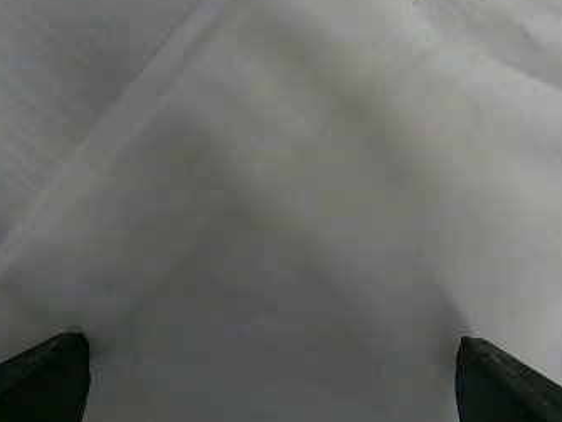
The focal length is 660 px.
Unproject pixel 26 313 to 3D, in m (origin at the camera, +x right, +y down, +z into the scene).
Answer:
(-0.059, 0.024, 0.151)

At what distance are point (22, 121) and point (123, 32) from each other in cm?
2.8

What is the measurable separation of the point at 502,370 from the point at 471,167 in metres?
0.047

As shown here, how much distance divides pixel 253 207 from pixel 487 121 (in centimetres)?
5.3

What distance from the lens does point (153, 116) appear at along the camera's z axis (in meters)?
0.138

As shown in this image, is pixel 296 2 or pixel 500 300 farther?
pixel 500 300

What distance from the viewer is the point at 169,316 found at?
15.2 centimetres

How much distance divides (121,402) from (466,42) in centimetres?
11.3

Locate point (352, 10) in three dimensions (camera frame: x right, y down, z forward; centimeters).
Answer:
(1.4, -3.9, 13.3)

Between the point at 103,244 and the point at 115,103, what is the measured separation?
0.102ft

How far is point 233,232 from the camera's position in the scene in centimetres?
14.6

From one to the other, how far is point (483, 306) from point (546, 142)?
40mm

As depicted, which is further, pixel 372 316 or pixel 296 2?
pixel 372 316

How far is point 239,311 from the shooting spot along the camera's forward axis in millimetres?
152

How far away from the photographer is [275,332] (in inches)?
6.06

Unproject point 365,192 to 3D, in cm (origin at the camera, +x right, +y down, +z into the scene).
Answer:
(1.8, -0.4, 14.4)

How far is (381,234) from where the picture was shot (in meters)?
0.147

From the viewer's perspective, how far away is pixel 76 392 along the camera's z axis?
141 millimetres

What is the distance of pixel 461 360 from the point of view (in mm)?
141

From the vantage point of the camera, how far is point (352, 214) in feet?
0.478
